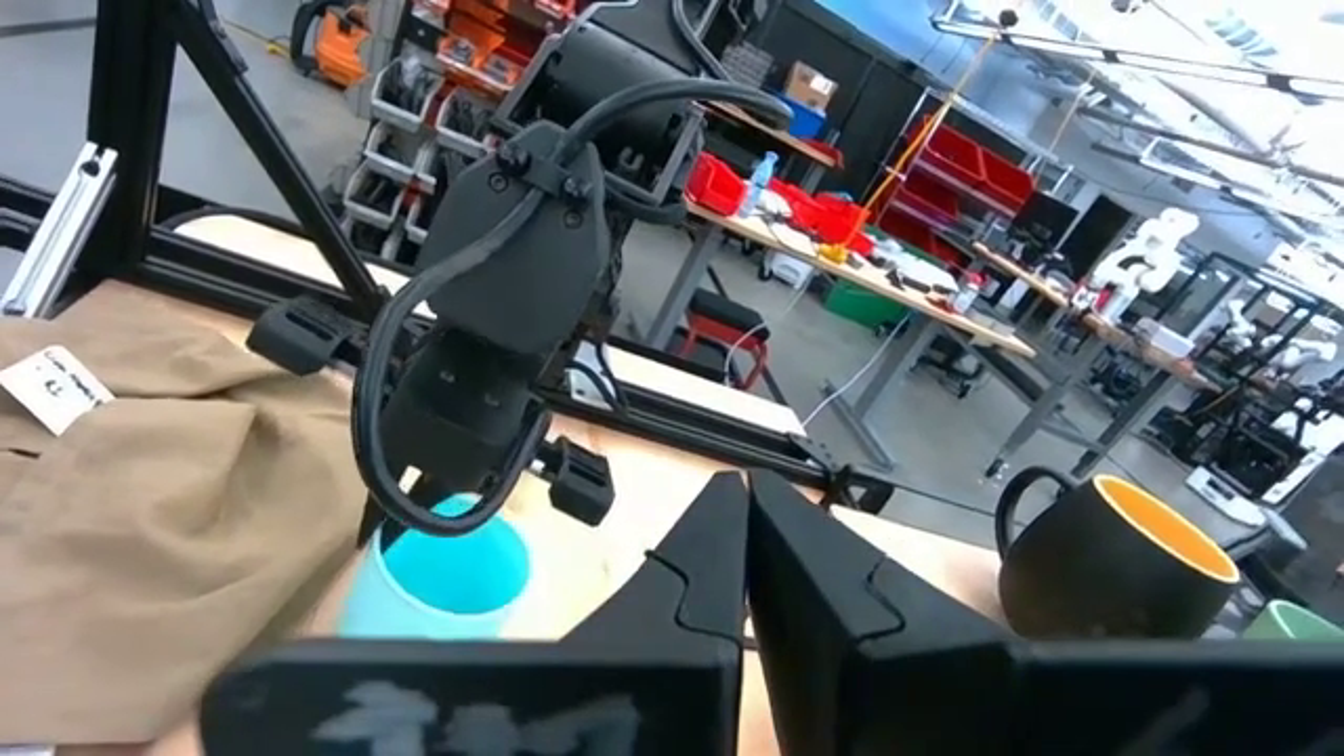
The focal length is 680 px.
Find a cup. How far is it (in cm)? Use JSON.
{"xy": [469, 580], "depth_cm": 39.0}
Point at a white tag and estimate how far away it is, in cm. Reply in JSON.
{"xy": [49, 379], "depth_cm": 40.5}
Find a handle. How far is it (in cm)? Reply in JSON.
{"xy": [1034, 473], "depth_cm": 47.1}
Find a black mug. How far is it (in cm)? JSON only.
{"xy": [1114, 574], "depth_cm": 37.6}
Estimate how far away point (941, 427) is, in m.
3.831
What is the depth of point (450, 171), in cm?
203.4
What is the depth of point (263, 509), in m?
0.412
